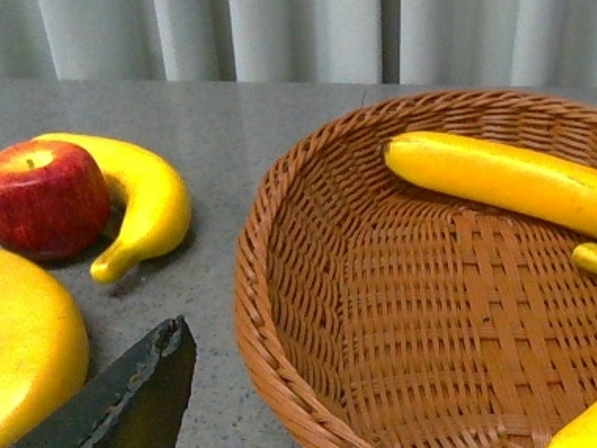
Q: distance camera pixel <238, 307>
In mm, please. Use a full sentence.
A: Along the camera's viewing axis, pixel <238, 307> is 258 mm out.
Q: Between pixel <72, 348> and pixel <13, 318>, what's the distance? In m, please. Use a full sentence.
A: A string stretched from pixel <72, 348> to pixel <13, 318> would measure 0.034 m.
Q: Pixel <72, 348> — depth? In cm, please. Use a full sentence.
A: Measured from the camera, pixel <72, 348> is 29.5 cm away.
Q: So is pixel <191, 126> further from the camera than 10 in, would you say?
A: Yes.
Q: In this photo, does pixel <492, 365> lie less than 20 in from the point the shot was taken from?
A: Yes.
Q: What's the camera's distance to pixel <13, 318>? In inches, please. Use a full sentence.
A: The z-distance from the camera to pixel <13, 318> is 12.0 in.
